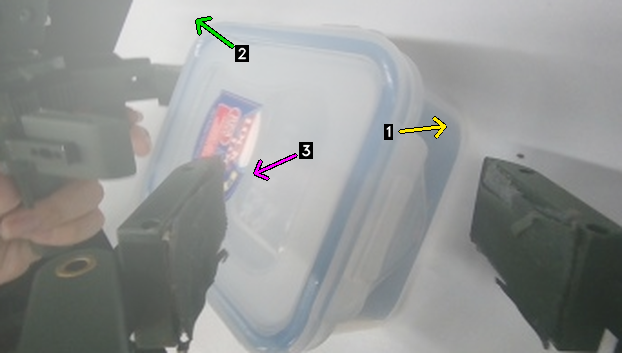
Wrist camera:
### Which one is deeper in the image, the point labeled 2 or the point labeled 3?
the point labeled 2

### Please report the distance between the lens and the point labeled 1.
5.3 inches

